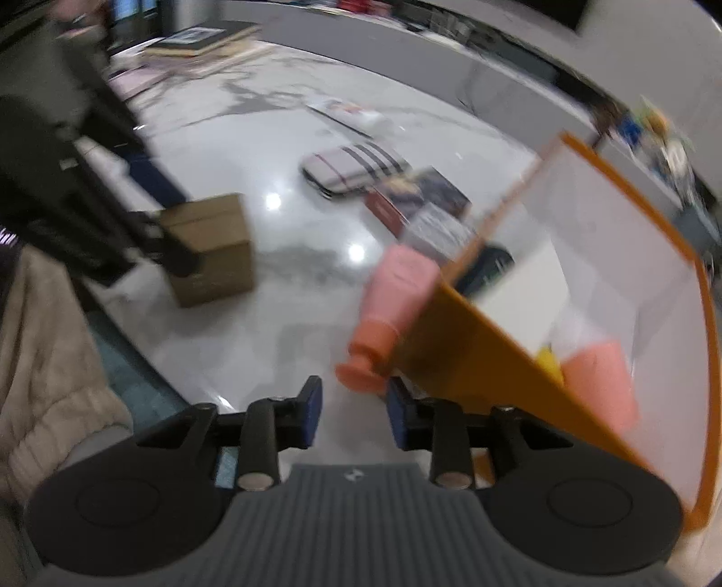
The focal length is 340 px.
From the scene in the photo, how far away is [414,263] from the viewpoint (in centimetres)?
22.8

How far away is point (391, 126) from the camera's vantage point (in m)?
0.416

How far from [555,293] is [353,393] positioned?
18.2 cm

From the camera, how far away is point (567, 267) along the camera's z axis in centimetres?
32.8

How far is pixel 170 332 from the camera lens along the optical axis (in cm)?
21.3

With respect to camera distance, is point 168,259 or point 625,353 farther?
point 625,353

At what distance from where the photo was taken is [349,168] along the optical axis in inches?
12.11

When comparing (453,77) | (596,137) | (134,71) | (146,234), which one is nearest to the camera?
(146,234)

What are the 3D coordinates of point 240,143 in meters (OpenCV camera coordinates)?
(-0.132, -0.182, 0.340)

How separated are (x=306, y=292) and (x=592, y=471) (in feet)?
0.729

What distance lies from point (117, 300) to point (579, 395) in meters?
0.354

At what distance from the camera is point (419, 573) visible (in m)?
0.034

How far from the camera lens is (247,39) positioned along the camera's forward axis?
0.492 m

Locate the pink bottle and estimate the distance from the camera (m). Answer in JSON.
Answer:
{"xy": [392, 303], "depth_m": 0.208}

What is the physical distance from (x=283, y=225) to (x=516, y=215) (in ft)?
0.847

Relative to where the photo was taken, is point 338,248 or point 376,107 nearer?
point 338,248

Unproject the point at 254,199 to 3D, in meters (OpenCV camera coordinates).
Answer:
(-0.094, -0.097, 0.295)

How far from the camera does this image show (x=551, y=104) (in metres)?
1.160
